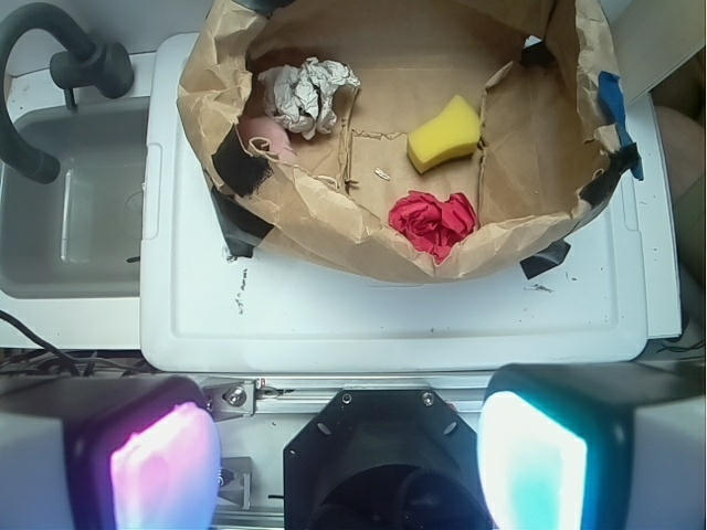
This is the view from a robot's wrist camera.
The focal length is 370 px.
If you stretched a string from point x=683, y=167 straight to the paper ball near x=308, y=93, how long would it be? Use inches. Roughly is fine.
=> ~13 inches
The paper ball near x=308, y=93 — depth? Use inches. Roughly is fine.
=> ~10 inches
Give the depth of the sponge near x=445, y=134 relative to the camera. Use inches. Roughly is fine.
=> ~10 inches
